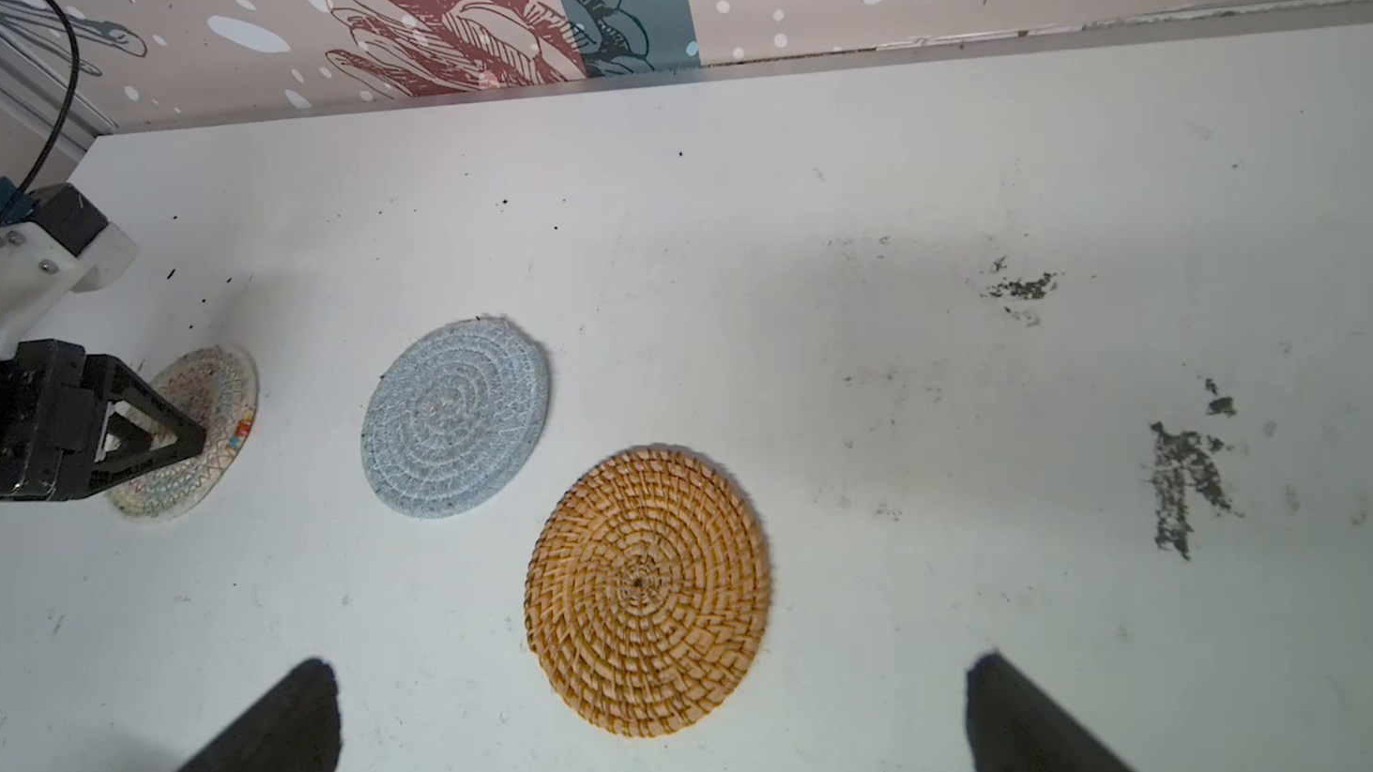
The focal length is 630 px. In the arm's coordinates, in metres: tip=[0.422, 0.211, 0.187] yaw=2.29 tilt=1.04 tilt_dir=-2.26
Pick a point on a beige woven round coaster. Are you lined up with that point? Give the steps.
Beige woven round coaster: at (645, 596)
Where the gripper would land if it went straight down: (770, 727)
Error right in the picture ≈ -0.048 m
Error up in the picture ≈ 0.045 m
Picture right, in the arm's axes = (cos(yaw), sin(yaw)) = (cos(2.29), sin(2.29)) = (-0.659, 0.752)
Picture up, in the arm's axes = (-sin(yaw), cos(yaw)) = (-0.752, -0.659)
Move = error right × picture right + error up × picture up = -0.048 × (-0.659, 0.752) + 0.045 × (-0.752, -0.659) = (-0.002, -0.066) m
New position = tip + move = (0.422, 0.211) + (-0.002, -0.066) = (0.420, 0.145) m
Length of the move = √((-0.002)² + (-0.066)²) = 0.066 m
Lined up (within 0.02 m)? 0.066 ≥ 0.02, so no
